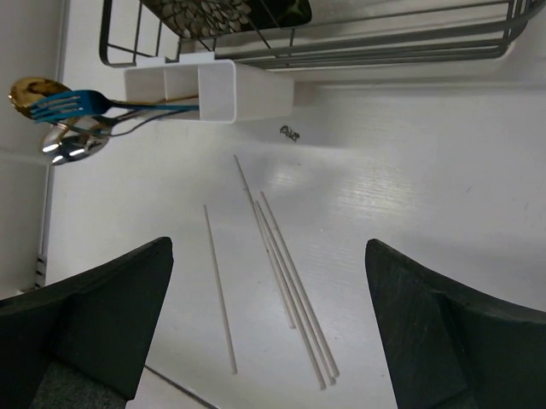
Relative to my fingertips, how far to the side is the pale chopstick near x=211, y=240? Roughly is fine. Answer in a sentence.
The side offset from the fingertips to the pale chopstick near x=211, y=240 works out to 0.09 metres left.
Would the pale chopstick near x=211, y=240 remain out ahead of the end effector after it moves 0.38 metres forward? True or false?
false
